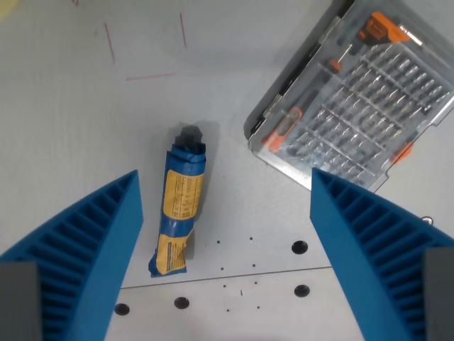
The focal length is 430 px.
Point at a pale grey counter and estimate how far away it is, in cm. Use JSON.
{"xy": [85, 106], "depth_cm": 40.0}
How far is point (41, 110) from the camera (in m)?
0.400
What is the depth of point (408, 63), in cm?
37.6
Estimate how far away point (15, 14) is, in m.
0.364
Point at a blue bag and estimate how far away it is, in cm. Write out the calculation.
Location: (179, 210)
Endpoints: (167, 274), (191, 126)
Apparent size = √((191 - 167)² + (274 - 126)²) = 150 px
True size ≈ 15.8 cm
Distance = focal length × true size / apparent size = 430 × 15.8 / 150 = 45.3 cm
